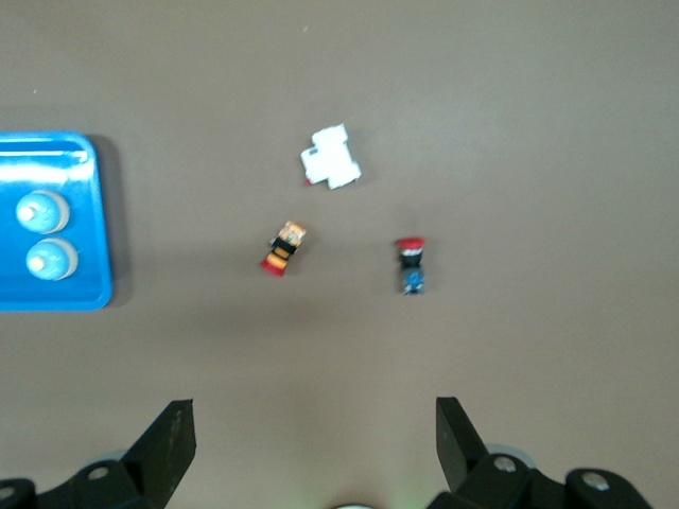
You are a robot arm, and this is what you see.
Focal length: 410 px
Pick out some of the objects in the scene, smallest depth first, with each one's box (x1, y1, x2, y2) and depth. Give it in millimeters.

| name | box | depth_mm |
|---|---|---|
| white toy figure | [301, 124, 362, 190] | 557 |
| red and blue toy figure | [397, 238, 425, 295] | 572 |
| orange and black toy figure | [260, 222, 307, 277] | 587 |
| blue and white bottle | [16, 191, 70, 234] | 588 |
| blue and white bottle | [25, 239, 79, 281] | 601 |
| blue plastic tray | [0, 133, 112, 311] | 609 |

